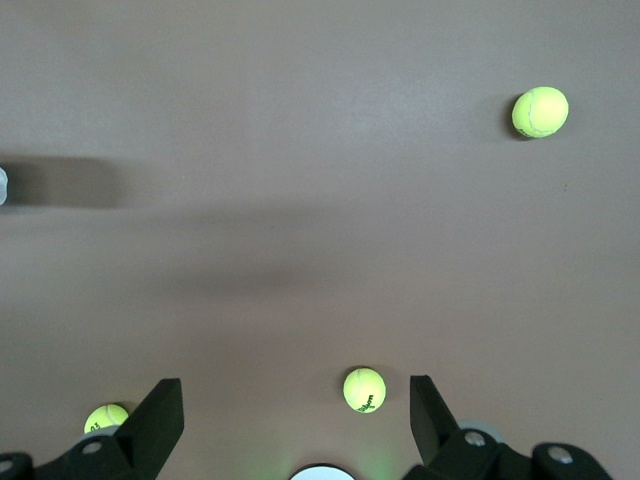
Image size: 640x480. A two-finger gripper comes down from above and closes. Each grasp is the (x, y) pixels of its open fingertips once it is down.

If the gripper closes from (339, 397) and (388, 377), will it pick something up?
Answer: Yes

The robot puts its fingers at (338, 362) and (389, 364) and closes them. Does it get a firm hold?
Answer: No

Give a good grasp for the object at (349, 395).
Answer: [[337, 390], [390, 384]]

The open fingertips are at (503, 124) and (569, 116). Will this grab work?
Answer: Yes

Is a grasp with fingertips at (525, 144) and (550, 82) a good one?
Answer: Yes

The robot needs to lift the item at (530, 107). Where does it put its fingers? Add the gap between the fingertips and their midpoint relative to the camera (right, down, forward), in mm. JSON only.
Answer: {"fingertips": [[534, 81], [537, 145]], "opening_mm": 85, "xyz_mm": [292, -175, 525]}

